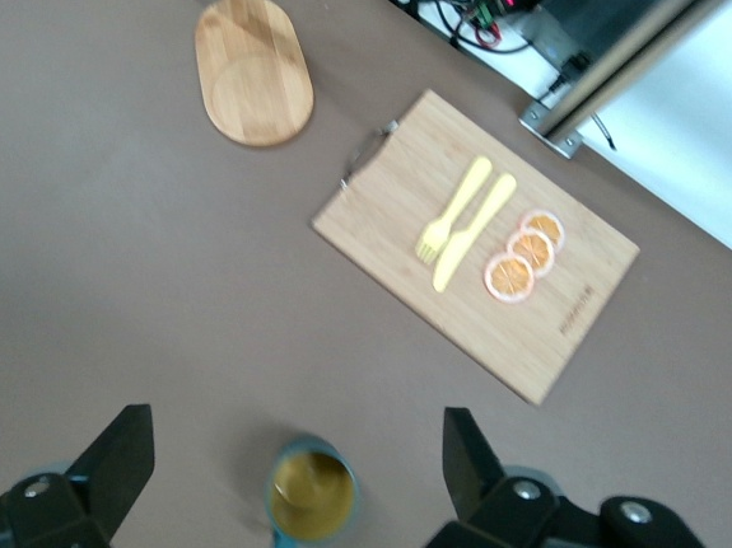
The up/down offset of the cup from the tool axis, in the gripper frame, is 22cm down.
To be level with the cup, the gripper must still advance 34cm.
